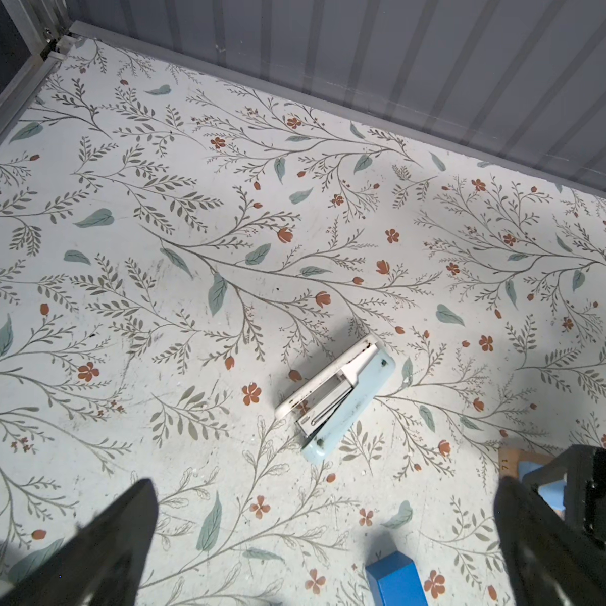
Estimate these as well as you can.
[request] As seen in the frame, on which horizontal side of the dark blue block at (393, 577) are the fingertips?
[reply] Left.
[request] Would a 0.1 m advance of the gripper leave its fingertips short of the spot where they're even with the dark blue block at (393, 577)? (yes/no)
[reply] No.
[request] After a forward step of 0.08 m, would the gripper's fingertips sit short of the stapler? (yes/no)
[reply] Yes.
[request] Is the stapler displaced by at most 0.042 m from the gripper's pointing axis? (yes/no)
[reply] No.
